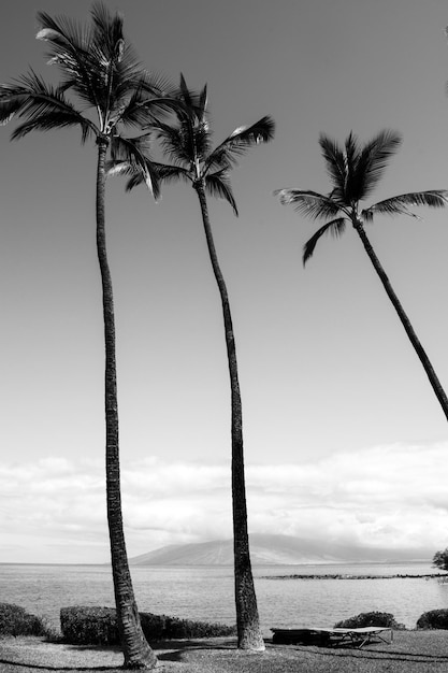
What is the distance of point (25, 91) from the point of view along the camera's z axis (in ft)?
52.5

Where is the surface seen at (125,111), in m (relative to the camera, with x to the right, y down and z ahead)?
(-3.28, -7.46, 17.48)

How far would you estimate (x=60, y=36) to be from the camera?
53.6 ft

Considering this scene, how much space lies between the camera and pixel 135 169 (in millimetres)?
21812

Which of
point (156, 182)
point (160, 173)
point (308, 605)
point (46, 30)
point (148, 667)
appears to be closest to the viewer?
point (148, 667)

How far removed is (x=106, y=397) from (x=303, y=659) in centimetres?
944

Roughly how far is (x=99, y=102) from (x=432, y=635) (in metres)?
23.2

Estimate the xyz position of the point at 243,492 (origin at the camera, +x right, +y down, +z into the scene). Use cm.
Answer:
(65, 522, 1762)

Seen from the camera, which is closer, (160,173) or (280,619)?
(160,173)

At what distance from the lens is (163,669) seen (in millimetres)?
13148

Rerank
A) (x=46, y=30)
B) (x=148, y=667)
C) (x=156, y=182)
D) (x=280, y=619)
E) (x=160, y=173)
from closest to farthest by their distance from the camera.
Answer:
(x=148, y=667)
(x=46, y=30)
(x=156, y=182)
(x=160, y=173)
(x=280, y=619)

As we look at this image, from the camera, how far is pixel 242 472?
17.8 meters

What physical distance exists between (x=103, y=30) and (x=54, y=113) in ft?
10.1

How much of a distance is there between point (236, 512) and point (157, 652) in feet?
16.5

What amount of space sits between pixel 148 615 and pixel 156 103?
1921 cm

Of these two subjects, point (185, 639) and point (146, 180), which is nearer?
point (146, 180)

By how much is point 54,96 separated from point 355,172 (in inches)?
472

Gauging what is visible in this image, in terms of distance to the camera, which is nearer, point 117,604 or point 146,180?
point 117,604

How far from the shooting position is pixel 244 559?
669 inches

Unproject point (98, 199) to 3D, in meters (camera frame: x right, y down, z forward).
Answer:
(-3.99, -4.35, 16.75)

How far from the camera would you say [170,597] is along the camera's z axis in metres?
74.7

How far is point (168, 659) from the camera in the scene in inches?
582

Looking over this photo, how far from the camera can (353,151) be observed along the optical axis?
71.9 feet
